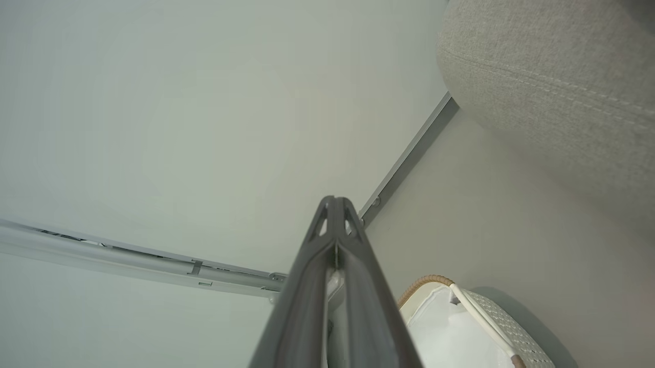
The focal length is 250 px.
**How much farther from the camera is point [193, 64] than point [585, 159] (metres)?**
0.340 meters

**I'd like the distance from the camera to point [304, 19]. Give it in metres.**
0.497 meters

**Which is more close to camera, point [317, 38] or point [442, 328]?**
Point [442, 328]

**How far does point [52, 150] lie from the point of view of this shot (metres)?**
0.542 meters

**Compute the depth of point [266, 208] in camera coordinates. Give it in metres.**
0.743 meters

